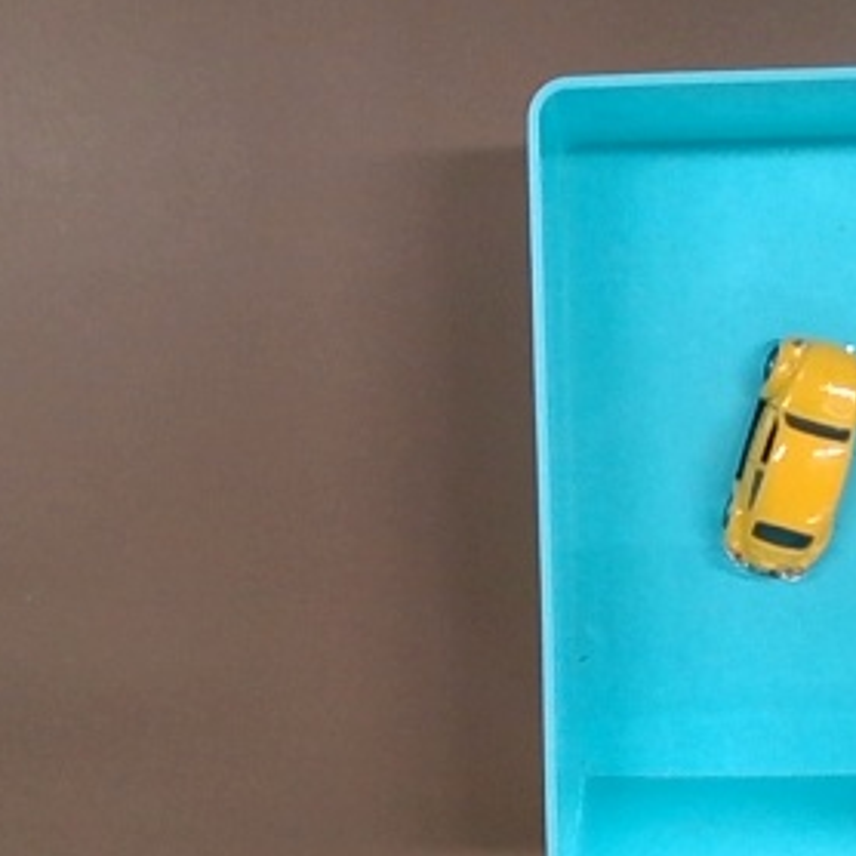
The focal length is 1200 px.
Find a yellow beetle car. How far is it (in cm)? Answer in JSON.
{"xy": [799, 463], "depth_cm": 51.4}
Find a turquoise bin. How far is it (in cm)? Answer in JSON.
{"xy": [549, 500], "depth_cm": 45.2}
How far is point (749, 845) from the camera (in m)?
0.51
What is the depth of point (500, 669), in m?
0.57
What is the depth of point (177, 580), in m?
0.57
